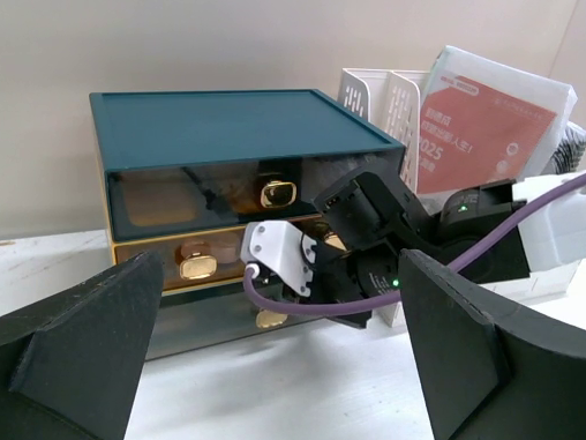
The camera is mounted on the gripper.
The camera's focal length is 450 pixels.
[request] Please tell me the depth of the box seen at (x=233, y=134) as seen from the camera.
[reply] 49.4 cm
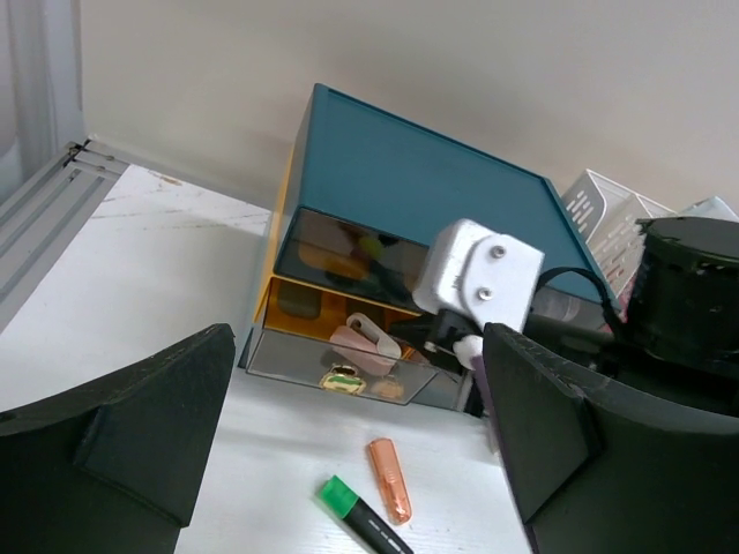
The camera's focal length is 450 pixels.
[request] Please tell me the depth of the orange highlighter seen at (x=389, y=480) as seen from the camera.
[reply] 46.0 cm
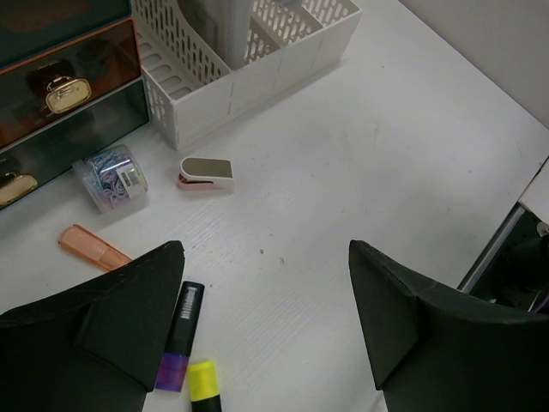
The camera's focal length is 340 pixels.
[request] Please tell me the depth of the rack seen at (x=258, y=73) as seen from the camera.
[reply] 41.3 cm
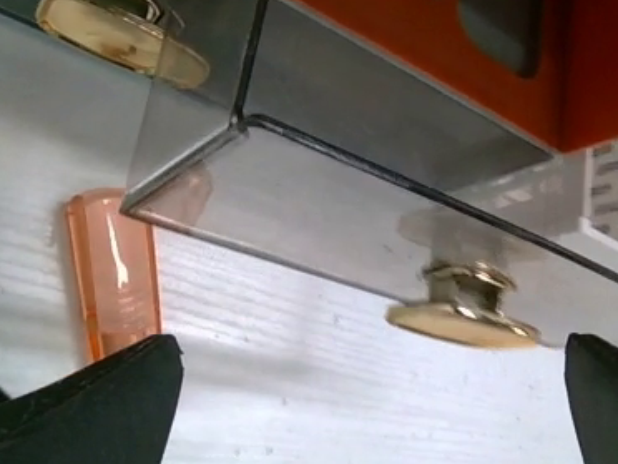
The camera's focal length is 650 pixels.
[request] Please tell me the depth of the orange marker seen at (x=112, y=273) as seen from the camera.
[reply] 22.3 cm
